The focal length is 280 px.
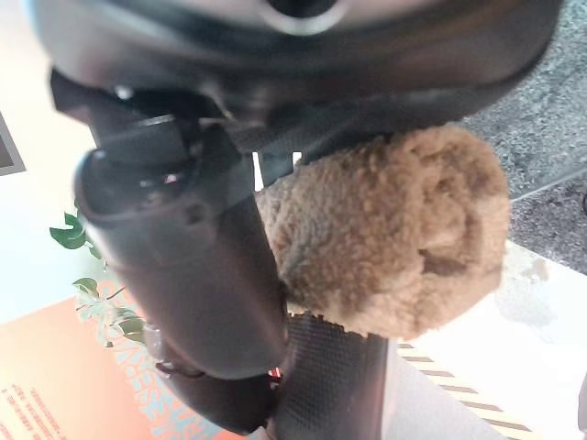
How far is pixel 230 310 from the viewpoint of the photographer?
0.233ft

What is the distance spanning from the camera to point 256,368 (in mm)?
86

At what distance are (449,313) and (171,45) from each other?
3.65 inches

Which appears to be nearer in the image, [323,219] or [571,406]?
[323,219]

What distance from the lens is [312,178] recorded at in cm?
8.4

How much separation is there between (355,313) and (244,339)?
32mm

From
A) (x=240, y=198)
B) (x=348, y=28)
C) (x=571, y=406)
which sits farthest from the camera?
(x=571, y=406)

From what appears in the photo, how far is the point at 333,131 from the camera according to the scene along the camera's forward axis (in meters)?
0.064

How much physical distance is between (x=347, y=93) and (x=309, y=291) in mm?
54

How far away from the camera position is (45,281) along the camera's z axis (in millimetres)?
1153

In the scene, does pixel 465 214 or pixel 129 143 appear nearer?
pixel 129 143

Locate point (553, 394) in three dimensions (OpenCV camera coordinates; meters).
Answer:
(0.496, 0.313, 0.508)

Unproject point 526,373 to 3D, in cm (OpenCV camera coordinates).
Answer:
(46.6, 28.7, 54.1)

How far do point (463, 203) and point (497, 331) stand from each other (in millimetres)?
651

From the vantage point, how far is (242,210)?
63 millimetres

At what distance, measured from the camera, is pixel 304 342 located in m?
0.118

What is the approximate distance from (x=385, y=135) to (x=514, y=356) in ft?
2.294

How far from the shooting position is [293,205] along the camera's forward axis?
91mm

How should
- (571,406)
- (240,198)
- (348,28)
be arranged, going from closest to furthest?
(348,28)
(240,198)
(571,406)

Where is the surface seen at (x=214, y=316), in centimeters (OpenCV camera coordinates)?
(-2.0, 2.2, 7.1)

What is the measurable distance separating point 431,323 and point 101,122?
0.093 metres

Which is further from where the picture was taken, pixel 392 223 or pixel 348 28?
pixel 392 223

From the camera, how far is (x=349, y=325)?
79 millimetres
